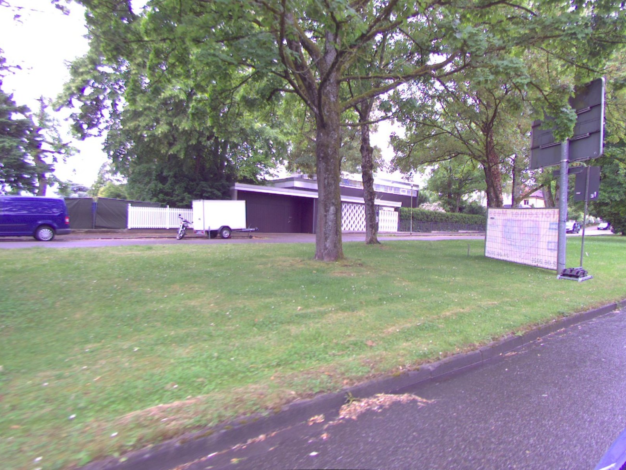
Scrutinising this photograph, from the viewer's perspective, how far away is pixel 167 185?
24.9 meters

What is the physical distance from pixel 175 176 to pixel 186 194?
2015mm

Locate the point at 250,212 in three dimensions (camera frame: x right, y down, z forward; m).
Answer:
(-4.79, -1.73, 30.53)

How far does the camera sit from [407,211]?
40.7 meters

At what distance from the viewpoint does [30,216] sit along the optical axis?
16.1m

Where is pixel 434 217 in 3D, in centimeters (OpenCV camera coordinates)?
(1409, -190, 4422)

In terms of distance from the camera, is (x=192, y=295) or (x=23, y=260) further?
(x=23, y=260)

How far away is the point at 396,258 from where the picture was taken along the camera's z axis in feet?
40.6

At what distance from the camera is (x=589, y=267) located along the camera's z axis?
11889mm

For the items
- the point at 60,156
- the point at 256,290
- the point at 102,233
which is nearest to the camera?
the point at 256,290

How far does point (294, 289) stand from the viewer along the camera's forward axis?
23.5 ft

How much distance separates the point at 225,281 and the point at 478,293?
500 centimetres

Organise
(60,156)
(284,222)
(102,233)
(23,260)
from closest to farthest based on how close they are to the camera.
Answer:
(23,260) < (102,233) < (284,222) < (60,156)

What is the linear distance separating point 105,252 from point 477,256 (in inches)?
464

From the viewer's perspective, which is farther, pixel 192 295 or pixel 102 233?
pixel 102 233

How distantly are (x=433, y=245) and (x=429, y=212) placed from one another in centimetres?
2667

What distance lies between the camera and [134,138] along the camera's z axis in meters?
25.7

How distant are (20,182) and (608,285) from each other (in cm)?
2492

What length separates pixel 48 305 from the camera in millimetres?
5935

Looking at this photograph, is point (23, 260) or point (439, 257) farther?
point (439, 257)

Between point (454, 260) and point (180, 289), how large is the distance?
8679 millimetres

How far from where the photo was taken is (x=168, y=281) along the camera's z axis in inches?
301

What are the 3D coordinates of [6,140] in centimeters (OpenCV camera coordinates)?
(-1432, -426, 1885)
